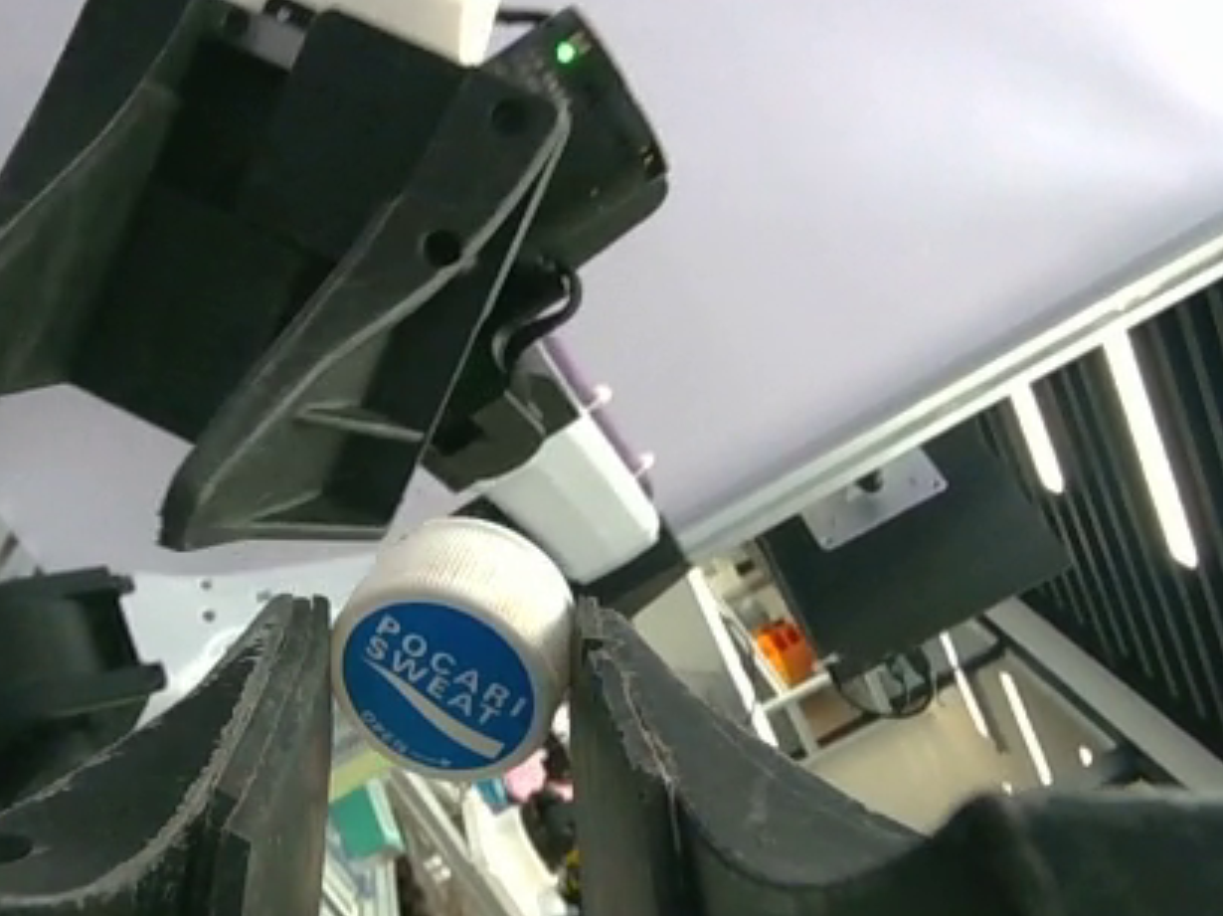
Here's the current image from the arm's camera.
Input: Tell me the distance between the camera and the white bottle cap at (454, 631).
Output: about 13.7 centimeters
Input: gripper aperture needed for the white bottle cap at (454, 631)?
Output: about 2.8 centimeters
